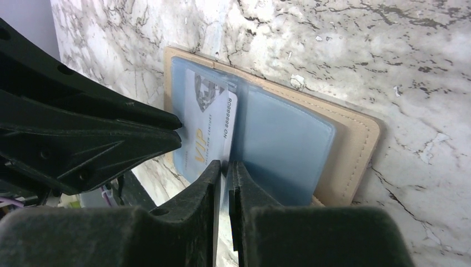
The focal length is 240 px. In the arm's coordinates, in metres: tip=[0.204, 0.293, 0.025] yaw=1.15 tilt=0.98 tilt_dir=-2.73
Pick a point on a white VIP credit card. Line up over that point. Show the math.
White VIP credit card: at (208, 119)
Where the gripper would land: (242, 159)
Error right in the picture ≈ -0.020 m
Error up in the picture ≈ 0.024 m
Picture right, in the arm's axes = (cos(yaw), sin(yaw)) = (cos(1.15), sin(1.15)) = (0.408, 0.913)
Picture up, in the arm's axes = (-sin(yaw), cos(yaw)) = (-0.913, 0.408)
Move = error right · picture right + error up · picture up = -0.020 · (0.408, 0.913) + 0.024 · (-0.913, 0.408) = (-0.030, -0.008) m
New position = tip + move = (0.204, 0.293) + (-0.030, -0.008) = (0.174, 0.285) m
Length of the move = √((-0.030)² + (-0.008)²) = 0.031 m
Lined up before the move (within 0.02 m)? 0.031 ≥ 0.02, so no
